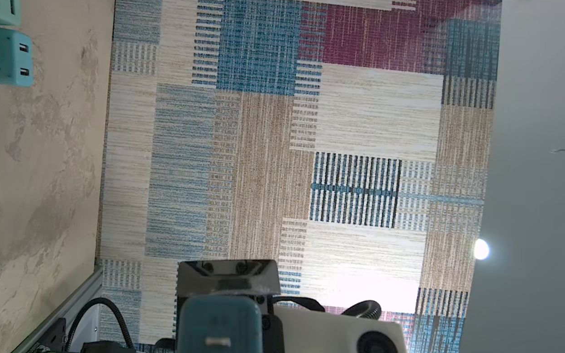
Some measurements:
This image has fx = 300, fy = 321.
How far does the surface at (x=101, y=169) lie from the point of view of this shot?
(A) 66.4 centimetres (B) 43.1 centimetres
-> A
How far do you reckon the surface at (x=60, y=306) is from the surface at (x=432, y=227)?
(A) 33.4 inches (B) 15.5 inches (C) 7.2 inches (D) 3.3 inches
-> A
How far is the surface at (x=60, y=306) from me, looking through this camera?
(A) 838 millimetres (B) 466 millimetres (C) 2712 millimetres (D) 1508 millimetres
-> B
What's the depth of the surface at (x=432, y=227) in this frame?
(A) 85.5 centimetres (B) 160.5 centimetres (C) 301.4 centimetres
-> A
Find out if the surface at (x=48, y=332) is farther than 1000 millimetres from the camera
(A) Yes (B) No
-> B
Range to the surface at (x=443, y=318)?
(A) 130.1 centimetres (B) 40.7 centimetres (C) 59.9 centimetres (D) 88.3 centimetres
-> D
